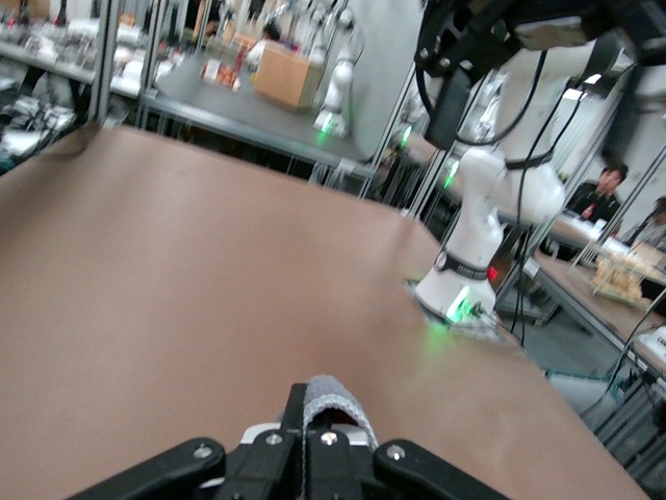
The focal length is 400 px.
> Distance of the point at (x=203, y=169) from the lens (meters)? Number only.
1.212
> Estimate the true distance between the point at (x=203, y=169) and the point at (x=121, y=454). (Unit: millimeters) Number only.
929
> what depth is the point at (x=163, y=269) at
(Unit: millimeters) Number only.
724
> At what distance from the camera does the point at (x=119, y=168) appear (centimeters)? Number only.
100.7
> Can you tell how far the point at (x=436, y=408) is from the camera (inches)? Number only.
26.9
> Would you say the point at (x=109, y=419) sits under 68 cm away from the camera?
Yes.
